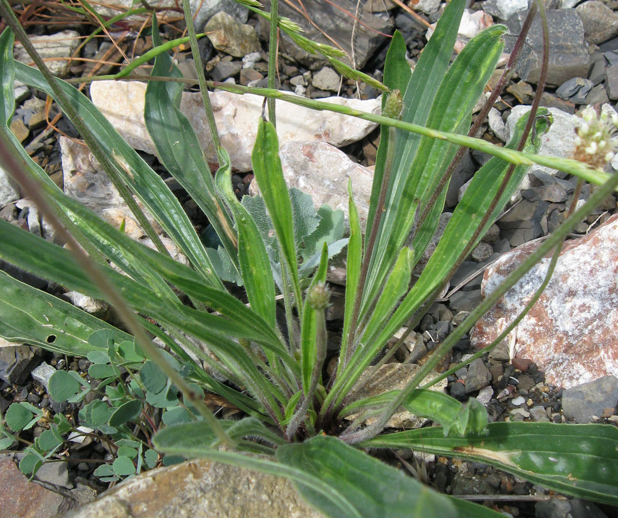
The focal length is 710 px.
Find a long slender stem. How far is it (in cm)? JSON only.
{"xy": [410, 127], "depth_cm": 22.8}
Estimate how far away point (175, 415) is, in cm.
26.1
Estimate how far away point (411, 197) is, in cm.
30.5
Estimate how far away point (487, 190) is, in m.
0.287
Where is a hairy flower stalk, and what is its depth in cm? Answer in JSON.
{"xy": [319, 307], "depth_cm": 20.5}
